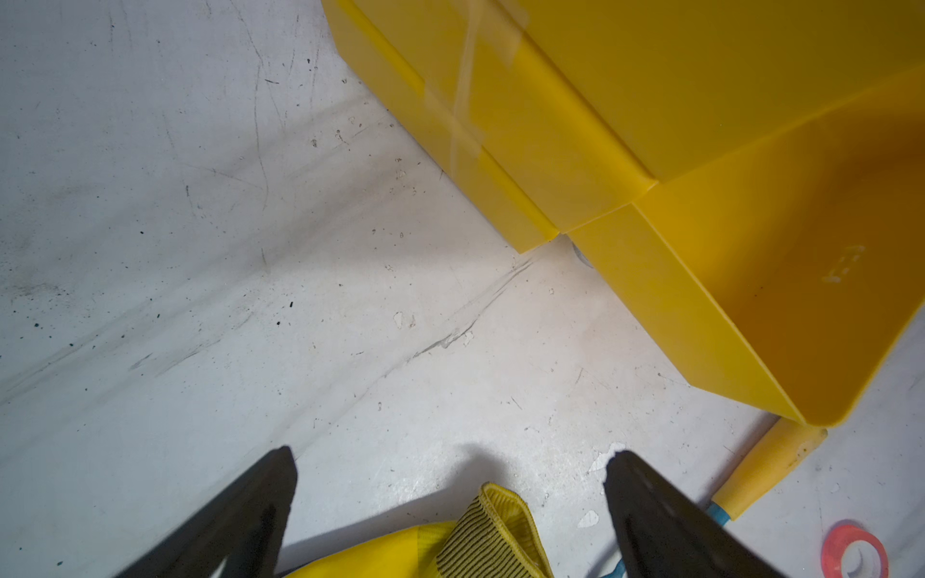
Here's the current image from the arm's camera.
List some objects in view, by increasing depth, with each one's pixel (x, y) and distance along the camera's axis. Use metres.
1. yellow glove: [497, 536]; 0.203 m
2. yellow handled tool: [788, 442]; 0.256 m

